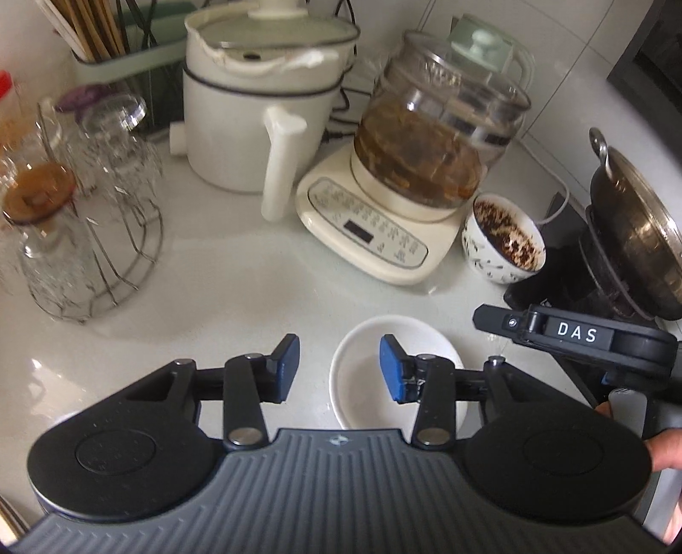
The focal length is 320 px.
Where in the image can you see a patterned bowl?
(503, 247)

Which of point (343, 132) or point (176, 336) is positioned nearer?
point (176, 336)

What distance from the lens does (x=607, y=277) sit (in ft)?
1.26

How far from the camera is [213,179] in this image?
33.5cm

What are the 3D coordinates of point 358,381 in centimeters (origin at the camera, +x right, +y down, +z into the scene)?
(1.6, 10.1, 27.4)

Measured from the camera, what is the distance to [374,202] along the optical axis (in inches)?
13.85

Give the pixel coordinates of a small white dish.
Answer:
[367,375]

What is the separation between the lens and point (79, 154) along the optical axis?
179mm

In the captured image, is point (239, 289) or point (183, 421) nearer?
point (183, 421)

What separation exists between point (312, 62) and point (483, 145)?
0.18 m

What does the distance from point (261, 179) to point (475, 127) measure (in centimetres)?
22.6

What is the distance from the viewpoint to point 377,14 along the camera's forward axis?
569 mm

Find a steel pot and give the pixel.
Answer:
(640, 230)

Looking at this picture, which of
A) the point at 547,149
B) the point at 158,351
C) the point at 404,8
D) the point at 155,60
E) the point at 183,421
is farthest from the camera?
the point at 547,149

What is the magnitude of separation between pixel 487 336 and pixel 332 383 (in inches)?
8.58

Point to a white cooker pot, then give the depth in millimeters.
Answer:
[256, 107], 252 millimeters

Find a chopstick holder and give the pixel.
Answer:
[104,53]

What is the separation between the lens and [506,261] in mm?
321

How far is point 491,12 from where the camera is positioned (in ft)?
1.82

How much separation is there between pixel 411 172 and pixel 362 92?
0.36 metres

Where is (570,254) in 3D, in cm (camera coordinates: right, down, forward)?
(42.2, -2.4, 47.7)

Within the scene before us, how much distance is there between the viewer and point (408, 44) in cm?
23.8
